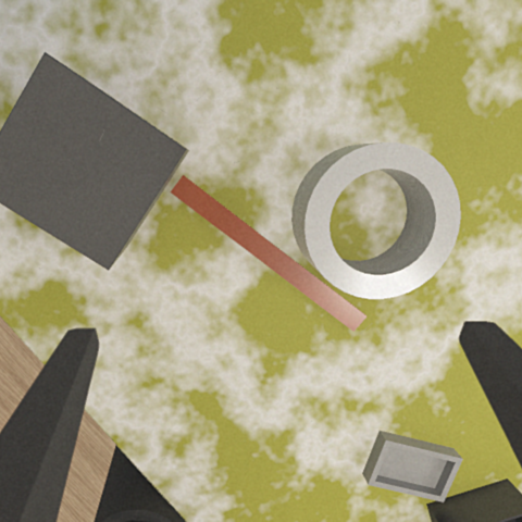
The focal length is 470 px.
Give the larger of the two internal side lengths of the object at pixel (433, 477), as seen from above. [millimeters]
63 millimeters
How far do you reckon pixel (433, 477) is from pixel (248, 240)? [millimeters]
281 millimeters
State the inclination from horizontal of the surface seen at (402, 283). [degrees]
0 deg
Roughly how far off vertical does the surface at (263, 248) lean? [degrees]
90 deg
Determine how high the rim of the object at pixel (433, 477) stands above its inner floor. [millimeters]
10 millimeters
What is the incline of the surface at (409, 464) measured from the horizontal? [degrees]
0 deg
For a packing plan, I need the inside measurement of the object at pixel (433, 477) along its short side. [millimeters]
36 millimeters
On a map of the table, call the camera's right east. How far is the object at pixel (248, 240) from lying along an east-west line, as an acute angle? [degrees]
39 deg
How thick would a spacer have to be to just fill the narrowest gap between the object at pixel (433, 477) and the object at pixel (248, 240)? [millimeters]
101 millimeters
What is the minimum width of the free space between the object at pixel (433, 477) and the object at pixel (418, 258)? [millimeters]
142 millimeters
